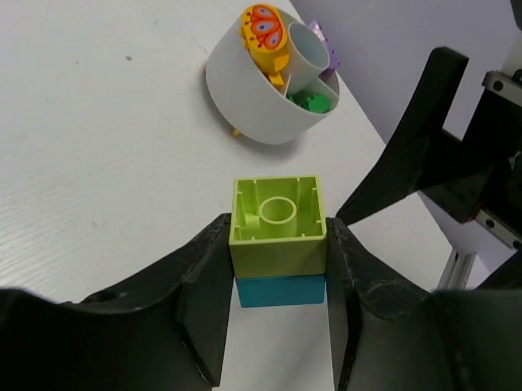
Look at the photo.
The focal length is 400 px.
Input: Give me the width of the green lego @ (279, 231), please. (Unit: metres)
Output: Around 0.031 metres
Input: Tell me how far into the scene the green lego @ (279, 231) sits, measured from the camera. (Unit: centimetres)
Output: Around 13.5 centimetres
